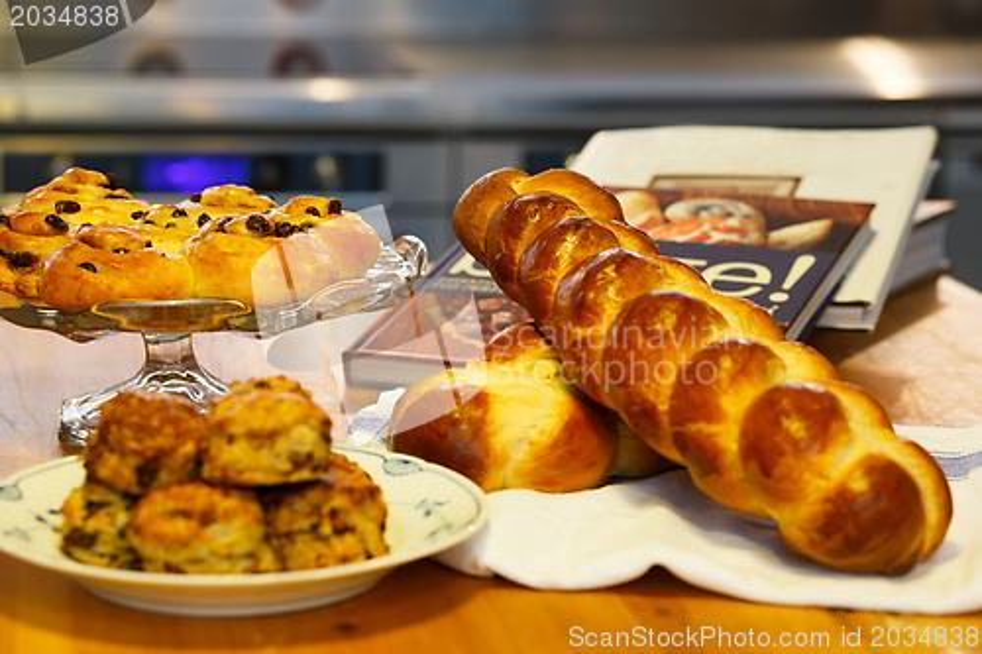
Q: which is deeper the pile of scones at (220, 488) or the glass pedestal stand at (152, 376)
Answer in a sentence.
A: Between the glass pedestal stand at (152, 376) and the pile of scones at (220, 488), the one that lies farther from the camera is the glass pedestal stand.
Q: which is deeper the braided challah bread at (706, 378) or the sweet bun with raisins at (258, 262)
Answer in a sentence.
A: Between the sweet bun with raisins at (258, 262) and the braided challah bread at (706, 378), the one that lies farther from the camera is the sweet bun with raisins.
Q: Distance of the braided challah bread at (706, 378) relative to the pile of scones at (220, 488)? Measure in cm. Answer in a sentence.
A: Taking depth into account, the pile of scones at (220, 488) and the braided challah bread at (706, 378) are 24.1 centimeters apart.
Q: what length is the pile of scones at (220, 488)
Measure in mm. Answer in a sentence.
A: Judging from the image, the pile of scones at (220, 488) is about 135 millimeters long.
